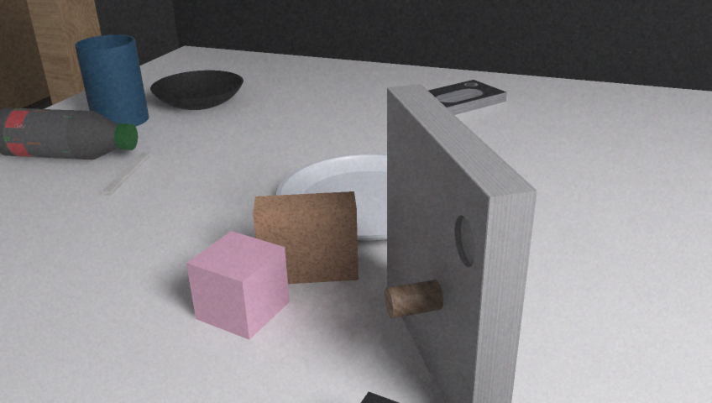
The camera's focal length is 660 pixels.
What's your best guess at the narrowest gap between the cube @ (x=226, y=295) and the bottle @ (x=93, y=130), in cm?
28.6 centimetres
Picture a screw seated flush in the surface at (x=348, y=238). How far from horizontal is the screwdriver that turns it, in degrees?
0°
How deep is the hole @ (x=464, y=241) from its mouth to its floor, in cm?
0.4 centimetres
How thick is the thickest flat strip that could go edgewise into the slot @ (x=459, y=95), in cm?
3.4 centimetres
